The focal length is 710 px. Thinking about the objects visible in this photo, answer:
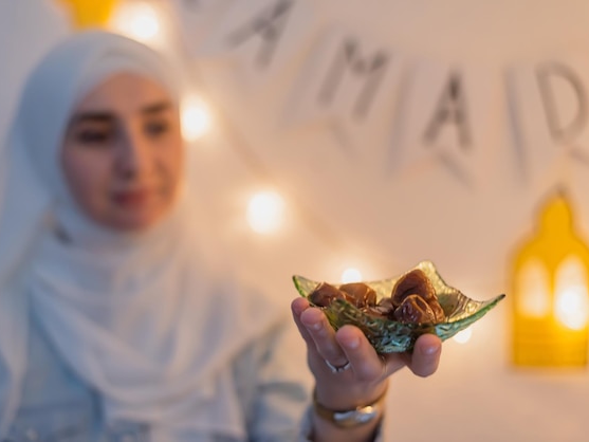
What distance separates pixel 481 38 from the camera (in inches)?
49.3

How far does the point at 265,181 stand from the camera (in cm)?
135

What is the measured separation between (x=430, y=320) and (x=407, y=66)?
754mm

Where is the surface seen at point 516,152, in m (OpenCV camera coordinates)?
(0.40, -0.12, 1.27)

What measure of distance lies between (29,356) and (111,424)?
163 mm

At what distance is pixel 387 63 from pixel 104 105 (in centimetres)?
52

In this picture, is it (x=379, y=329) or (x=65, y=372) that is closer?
(x=379, y=329)

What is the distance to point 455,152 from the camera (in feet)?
4.16

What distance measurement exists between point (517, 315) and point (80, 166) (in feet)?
2.59

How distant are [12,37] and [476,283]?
0.99 m

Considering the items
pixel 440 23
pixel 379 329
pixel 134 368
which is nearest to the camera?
pixel 379 329

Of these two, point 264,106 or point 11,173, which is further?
point 264,106

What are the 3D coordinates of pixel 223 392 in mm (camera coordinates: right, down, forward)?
(-107, 260, 1076)

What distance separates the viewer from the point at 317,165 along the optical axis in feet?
4.34

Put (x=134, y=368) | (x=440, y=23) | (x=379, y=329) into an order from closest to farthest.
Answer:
(x=379, y=329), (x=134, y=368), (x=440, y=23)

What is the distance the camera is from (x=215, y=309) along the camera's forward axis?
1.13 meters

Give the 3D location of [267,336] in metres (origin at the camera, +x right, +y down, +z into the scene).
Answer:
(-0.04, 0.19, 1.15)

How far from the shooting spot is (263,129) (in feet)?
4.37

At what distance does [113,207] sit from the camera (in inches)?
40.9

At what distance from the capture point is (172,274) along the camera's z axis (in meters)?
1.12

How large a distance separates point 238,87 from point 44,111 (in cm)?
40

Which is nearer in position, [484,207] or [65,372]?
[65,372]

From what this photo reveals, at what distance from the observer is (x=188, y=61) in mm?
1334
